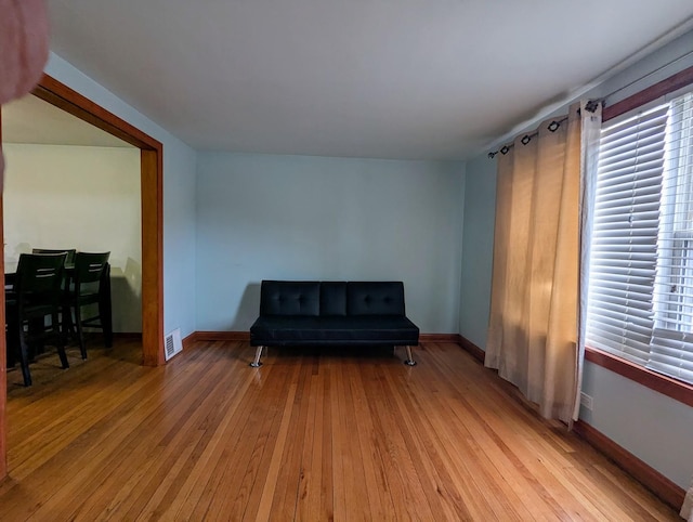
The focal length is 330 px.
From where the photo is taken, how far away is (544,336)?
2.30 meters

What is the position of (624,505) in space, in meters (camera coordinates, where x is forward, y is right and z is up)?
(1.54, 1.29, -1.13)

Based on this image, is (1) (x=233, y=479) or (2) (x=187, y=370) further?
(2) (x=187, y=370)

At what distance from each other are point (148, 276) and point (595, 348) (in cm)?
347

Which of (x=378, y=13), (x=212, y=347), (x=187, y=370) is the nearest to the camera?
(x=378, y=13)

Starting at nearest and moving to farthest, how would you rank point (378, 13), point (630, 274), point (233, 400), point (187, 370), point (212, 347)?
point (378, 13) < point (630, 274) < point (233, 400) < point (187, 370) < point (212, 347)

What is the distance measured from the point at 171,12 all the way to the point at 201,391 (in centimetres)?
241

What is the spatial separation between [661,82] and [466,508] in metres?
2.25

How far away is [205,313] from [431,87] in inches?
130

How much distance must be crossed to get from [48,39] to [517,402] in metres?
2.99

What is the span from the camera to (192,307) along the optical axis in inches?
149

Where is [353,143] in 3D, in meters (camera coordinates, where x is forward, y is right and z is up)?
(3.31, 0.07, 1.17)

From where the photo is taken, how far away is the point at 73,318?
12.2ft

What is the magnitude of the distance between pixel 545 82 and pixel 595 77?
258 millimetres

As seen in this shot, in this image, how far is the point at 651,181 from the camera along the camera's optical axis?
172 centimetres

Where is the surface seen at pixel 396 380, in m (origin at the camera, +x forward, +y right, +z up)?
(2.87, 0.43, -1.03)

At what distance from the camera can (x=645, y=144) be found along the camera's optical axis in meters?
1.76

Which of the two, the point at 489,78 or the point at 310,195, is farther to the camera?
the point at 310,195

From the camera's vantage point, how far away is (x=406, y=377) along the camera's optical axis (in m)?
2.94

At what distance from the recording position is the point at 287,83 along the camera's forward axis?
2094mm

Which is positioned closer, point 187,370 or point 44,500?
point 44,500

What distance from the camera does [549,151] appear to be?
7.46 feet

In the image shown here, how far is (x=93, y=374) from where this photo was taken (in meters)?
2.82
